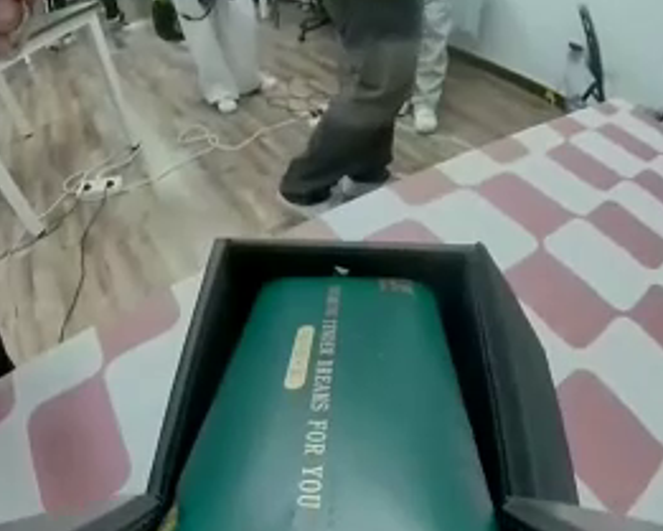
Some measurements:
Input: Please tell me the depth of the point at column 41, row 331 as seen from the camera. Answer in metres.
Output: About 1.155 metres
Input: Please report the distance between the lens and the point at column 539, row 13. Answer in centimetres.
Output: About 203.5 centimetres
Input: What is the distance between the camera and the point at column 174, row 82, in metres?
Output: About 2.547 metres
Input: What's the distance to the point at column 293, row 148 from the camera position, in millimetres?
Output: About 1875 millimetres
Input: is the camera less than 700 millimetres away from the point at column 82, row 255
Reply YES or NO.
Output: NO
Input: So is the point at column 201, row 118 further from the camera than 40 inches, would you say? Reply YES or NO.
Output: YES
